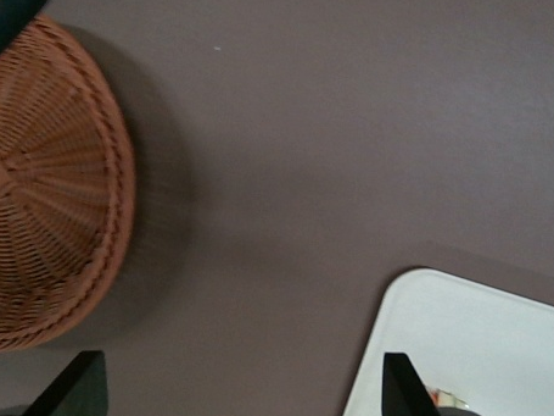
> In three-dimensional space, how far apart are point (x=217, y=373) and point (x=346, y=204)? Report lengths in centimeters.
19.5 cm.
> Estimate the distance from the camera to point (x=166, y=82). Report lengths in centimeters.
39.5 cm.
> Need depth of point (x=346, y=204) from the camera. Report lengths in centimeters.
38.8 cm.
> Tell me how far it is between point (x=412, y=305) and point (x=166, y=82). Report lengths in centimeters.
27.6 cm.
